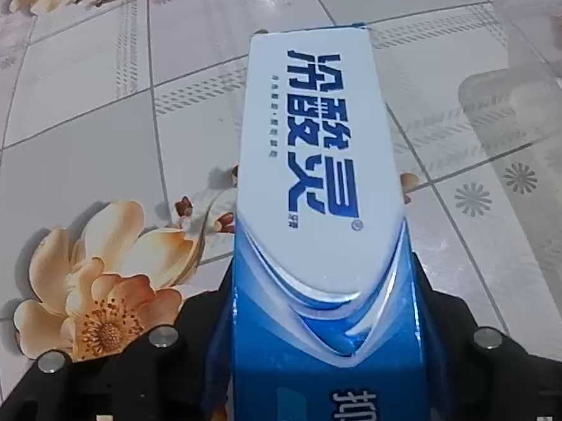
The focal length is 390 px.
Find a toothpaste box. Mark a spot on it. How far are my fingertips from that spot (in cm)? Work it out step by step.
Where the fingertips would meet: pixel (317, 273), depth ≈ 13.1 cm
Toothpaste box: pixel (327, 353), depth ≈ 8.2 cm
Forward = object depth − fingertip depth = 8.2 − 13.1 = -4.9 cm
Right of the fingertips ≈ 0.2 cm
Down from the fingertips ≈ 0.7 cm
Straight-line distance = √(forward² + right² + down²) = √((-4.9)² + 0.2² + 0.7²) = 5.0 cm
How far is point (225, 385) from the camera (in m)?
0.08
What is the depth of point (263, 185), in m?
0.10
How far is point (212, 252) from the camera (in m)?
0.13
